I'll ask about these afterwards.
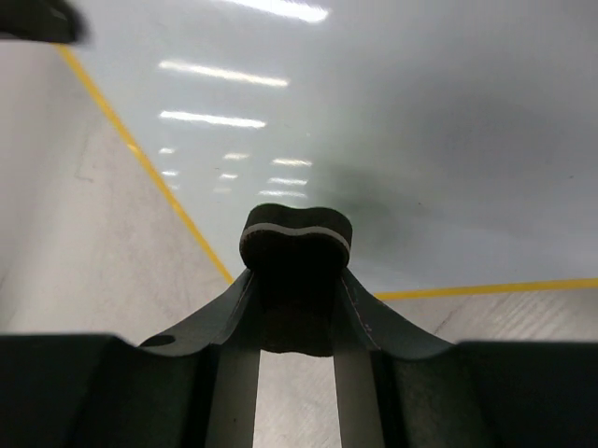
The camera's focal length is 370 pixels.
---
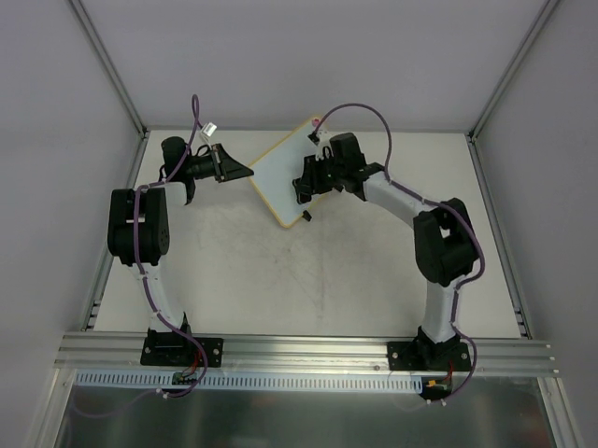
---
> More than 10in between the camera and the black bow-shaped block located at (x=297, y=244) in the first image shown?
no
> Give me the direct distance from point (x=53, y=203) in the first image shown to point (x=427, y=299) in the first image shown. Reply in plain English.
Around 15.6in, point to point.
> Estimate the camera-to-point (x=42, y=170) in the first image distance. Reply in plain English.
Roughly 16.0in.
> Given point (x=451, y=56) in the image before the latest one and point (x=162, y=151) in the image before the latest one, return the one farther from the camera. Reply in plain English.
Farther: point (x=162, y=151) in the image before the latest one
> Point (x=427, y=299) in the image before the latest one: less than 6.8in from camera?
no
